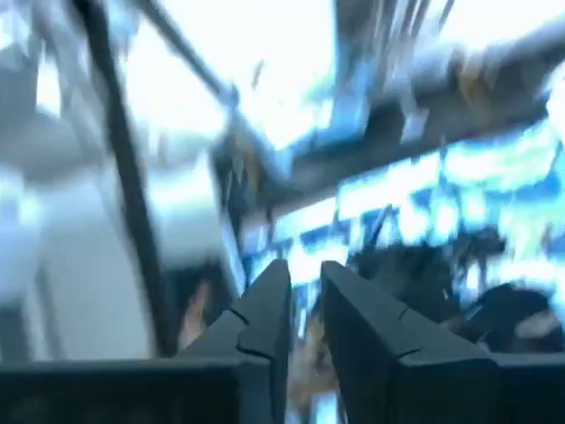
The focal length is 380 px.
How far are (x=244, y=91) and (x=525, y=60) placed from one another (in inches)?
101.66

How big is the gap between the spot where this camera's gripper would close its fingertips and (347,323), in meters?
0.029

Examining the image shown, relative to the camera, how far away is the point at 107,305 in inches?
140.27

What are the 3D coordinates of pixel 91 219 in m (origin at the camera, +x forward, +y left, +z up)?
(3.692, 1.863, -0.073)

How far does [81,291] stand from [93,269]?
226 millimetres

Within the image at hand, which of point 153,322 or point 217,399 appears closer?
point 217,399

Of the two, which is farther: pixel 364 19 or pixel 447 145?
pixel 447 145

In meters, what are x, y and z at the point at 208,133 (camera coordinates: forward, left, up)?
(3.567, 0.688, 0.732)

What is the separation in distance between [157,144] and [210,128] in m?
0.496

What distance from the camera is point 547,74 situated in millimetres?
3395

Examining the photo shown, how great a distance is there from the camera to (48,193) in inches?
142.06

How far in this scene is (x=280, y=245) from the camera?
4.021 metres

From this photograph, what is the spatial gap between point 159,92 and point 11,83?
100.0cm

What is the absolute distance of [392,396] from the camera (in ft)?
0.204

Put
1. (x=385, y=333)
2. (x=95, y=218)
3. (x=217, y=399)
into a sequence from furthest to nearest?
(x=95, y=218)
(x=385, y=333)
(x=217, y=399)

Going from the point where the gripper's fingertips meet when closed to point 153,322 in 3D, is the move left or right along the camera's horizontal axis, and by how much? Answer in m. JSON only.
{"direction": "left", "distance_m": 0.206}

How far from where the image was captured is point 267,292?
0.083 meters

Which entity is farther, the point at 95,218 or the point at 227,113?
the point at 95,218

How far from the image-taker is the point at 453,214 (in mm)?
3703

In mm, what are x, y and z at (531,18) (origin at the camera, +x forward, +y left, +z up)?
(3232, -2113, 1645)

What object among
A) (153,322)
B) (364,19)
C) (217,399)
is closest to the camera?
(217,399)

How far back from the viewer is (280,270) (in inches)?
3.91

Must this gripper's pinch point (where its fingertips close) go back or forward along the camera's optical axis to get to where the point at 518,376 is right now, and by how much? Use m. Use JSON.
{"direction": "back", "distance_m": 0.073}

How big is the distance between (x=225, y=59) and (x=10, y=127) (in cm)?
171.1

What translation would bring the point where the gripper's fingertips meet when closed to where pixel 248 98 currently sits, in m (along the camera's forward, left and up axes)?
(3.161, 0.298, 0.991)

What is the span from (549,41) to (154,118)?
3.549 m

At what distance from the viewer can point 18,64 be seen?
2.511 m
